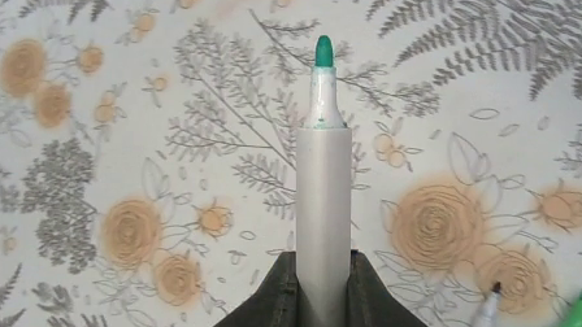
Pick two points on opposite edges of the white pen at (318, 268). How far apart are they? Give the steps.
Actual size ≈ 1.2 cm
Edges: (296, 268), (348, 268)
Apparent size = 348 - 296 = 52 px
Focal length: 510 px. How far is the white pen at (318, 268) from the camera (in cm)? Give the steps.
Distance from the camera = focal length * actual size / apparent size = 510 * 1.2 / 52 = 11.8 cm
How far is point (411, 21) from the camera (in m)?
0.255
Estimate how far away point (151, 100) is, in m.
0.298
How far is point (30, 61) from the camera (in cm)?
33.3
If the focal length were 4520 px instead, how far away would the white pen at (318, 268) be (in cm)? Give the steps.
Distance from the camera = focal length * actual size / apparent size = 4520 * 1.2 / 52 = 104.3 cm
